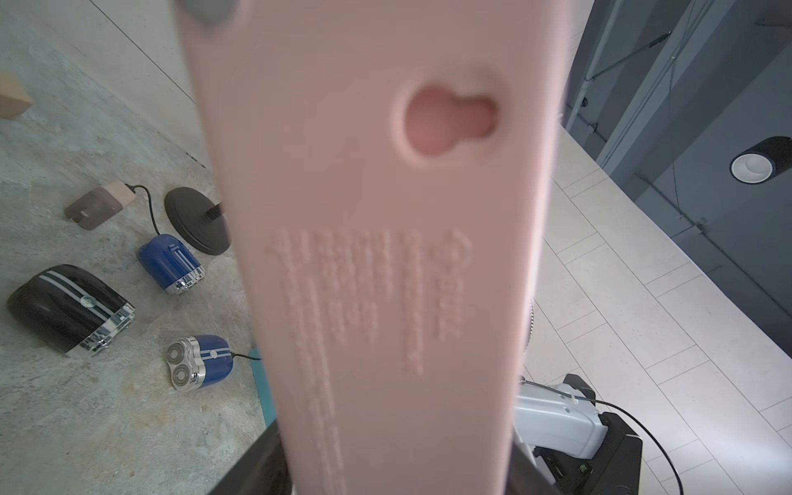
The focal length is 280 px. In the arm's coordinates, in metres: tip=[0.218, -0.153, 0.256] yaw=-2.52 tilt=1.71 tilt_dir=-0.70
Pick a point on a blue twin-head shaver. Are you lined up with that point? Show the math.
Blue twin-head shaver: at (201, 361)
Where the gripper would land if lowered vertically: below the picture
Gap right in the picture: about -0.023 m
Gap up in the picture: about 0.197 m
Picture right, in the arm's axes = (cos(yaw), sin(yaw)) = (cos(-2.52), sin(-2.52)) = (-0.813, -0.582)
Picture up, in the arm's axes = (-sin(yaw), cos(yaw)) = (0.582, -0.813)
Move = gap right * picture right + gap up * picture up = -0.023 * (-0.813, -0.582) + 0.197 * (0.582, -0.813) = (0.133, -0.147) m
New position = tip + move = (0.218, -0.153) + (0.133, -0.147) = (0.351, -0.300) m
Length of the move = sqrt(0.133^2 + (-0.147)^2) = 0.198 m
Lined up (within 0.02 m)? 0.198 >= 0.02, so no
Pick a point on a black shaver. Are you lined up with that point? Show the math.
Black shaver: at (69, 308)
Where the gripper would land if lowered vertically: below the picture
Gap right in the picture: about -0.120 m
Gap up in the picture: about 0.126 m
Picture right, in the arm's axes = (cos(yaw), sin(yaw)) = (cos(-2.52), sin(-2.52)) = (-0.813, -0.582)
Picture up, in the arm's axes = (-sin(yaw), cos(yaw)) = (0.582, -0.813)
Move = gap right * picture right + gap up * picture up = -0.120 * (-0.813, -0.582) + 0.126 * (0.582, -0.813) = (0.171, -0.033) m
New position = tip + move = (0.218, -0.153) + (0.171, -0.033) = (0.389, -0.186) m
Length of the move = sqrt(0.171^2 + (-0.033)^2) = 0.174 m
Lined up (within 0.02 m)? 0.174 >= 0.02, so no
